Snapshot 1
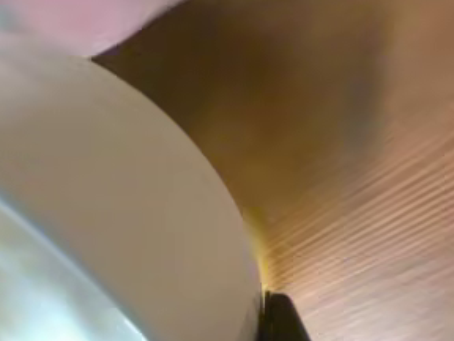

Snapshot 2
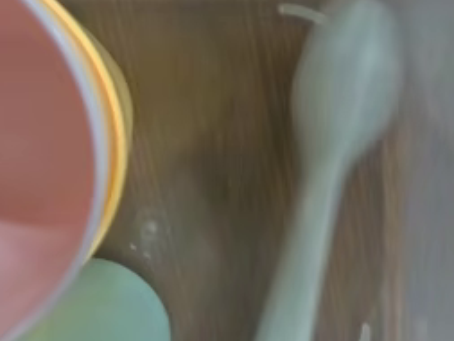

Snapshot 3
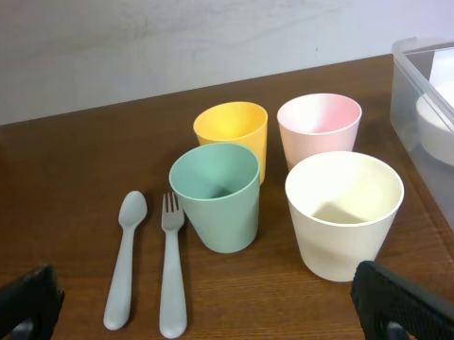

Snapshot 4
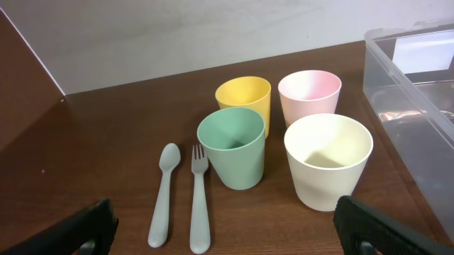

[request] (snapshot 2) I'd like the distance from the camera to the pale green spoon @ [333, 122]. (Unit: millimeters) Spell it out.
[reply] Two hundred two millimetres.
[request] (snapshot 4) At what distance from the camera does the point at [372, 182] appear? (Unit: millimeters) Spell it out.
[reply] Two hundred sixty-four millimetres.
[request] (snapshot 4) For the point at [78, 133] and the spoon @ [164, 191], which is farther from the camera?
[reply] The point at [78, 133].
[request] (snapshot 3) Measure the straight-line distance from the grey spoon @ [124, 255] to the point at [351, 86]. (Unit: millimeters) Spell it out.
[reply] Four hundred twenty-nine millimetres.
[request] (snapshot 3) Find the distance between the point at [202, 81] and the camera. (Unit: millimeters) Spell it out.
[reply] Six hundred ten millimetres.
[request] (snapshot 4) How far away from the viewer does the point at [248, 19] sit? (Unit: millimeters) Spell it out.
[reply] Five hundred forty-eight millimetres.
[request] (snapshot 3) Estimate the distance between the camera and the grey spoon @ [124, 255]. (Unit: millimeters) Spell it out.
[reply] Three hundred three millimetres.
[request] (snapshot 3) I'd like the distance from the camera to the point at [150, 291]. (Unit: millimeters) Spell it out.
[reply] Two hundred seventy-five millimetres.
